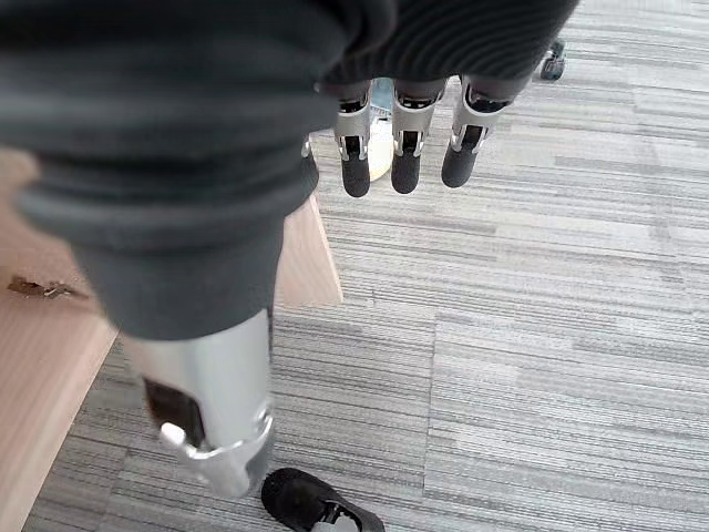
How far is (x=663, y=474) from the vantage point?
0.458 metres

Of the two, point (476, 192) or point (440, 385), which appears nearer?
point (440, 385)

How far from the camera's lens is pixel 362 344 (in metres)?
0.552

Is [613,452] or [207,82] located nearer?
[207,82]

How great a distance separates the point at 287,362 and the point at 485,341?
0.311 metres

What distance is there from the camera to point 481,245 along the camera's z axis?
619 millimetres

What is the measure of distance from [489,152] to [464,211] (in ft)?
0.528

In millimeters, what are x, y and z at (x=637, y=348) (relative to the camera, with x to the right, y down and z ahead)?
(451, 98, 527)

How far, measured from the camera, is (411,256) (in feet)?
2.021

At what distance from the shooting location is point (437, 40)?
0.244 feet

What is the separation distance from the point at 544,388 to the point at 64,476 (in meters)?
0.696

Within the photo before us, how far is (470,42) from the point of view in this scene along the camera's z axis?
75 mm

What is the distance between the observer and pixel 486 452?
48.3 centimetres

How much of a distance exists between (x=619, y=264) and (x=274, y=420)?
61.5 centimetres

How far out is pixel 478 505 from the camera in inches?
18.11

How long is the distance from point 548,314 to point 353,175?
0.507 meters

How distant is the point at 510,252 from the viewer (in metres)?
0.610

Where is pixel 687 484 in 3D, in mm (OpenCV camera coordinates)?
(461, 266, 451)

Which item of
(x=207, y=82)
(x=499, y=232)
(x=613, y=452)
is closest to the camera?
(x=207, y=82)

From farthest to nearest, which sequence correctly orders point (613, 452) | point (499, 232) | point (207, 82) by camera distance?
1. point (499, 232)
2. point (613, 452)
3. point (207, 82)

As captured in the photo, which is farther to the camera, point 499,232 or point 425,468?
point 499,232

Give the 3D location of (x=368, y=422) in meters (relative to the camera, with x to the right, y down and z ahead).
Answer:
(0.044, 0.201, 0.505)

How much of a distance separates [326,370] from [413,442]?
0.524 ft
